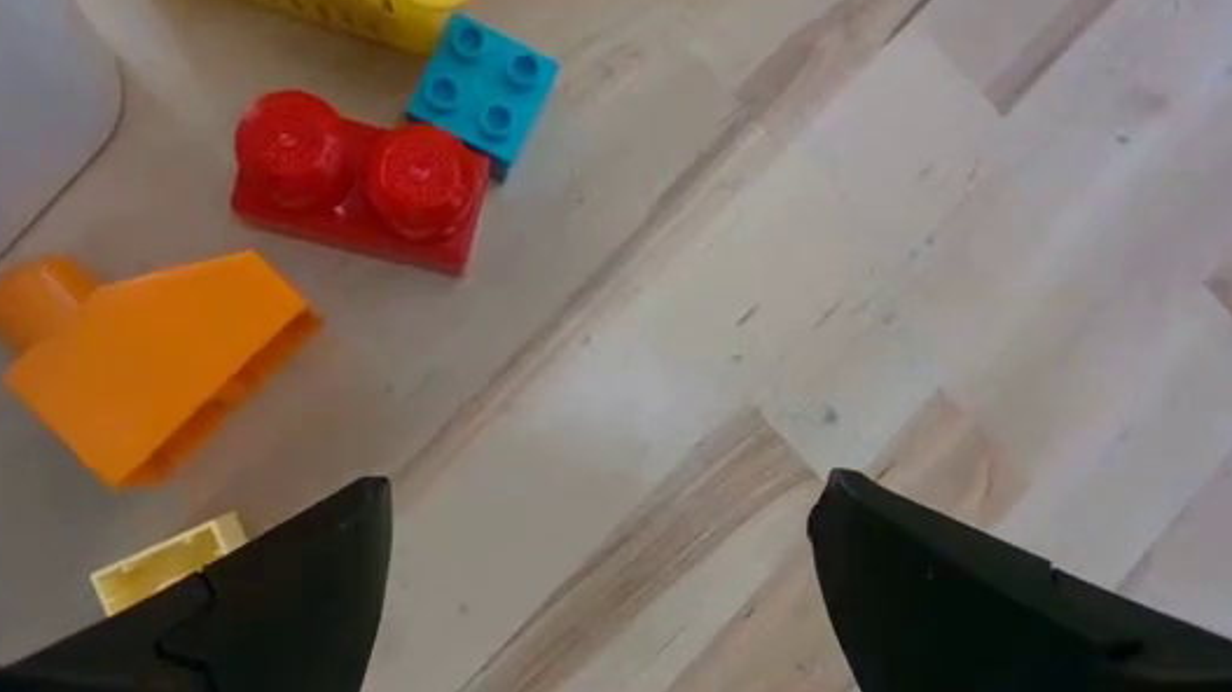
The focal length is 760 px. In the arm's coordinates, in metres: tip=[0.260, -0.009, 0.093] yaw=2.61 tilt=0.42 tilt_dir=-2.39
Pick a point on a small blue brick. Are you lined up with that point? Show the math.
Small blue brick: at (487, 75)
Where the gripper would land: (520, 457)
Error right in the image ≈ -0.011 m
Error up in the image ≈ 0.102 m
Image right, in the arm's axes = (cos(yaw), sin(yaw)) = (cos(2.61), sin(2.61)) = (-0.862, 0.507)
Image up, in the arm's axes = (-sin(yaw), cos(yaw)) = (-0.507, -0.862)
Move = error right × image right + error up × image up = -0.011 × (-0.862, 0.507) + 0.102 × (-0.507, -0.862) = (-0.042, -0.094) m
Target = tip + move = (0.260, -0.009) + (-0.042, -0.094) = (0.218, -0.103) m
Distance to move = √((-0.042)² + (-0.094)²) = 0.103 m
Lined up (within 0.02 m)? 0.103 ≥ 0.02, so no
